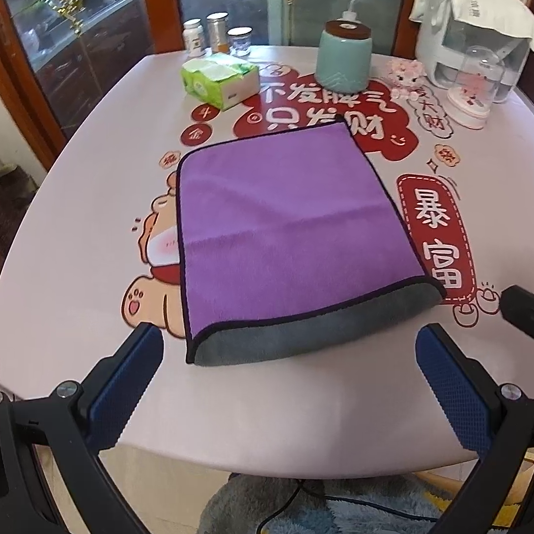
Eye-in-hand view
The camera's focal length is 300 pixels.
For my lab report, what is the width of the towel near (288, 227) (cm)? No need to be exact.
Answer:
30
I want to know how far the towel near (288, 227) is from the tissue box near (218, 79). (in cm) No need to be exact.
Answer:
31
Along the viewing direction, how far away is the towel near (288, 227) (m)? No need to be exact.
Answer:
0.38
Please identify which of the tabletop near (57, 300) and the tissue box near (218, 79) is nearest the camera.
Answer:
tabletop
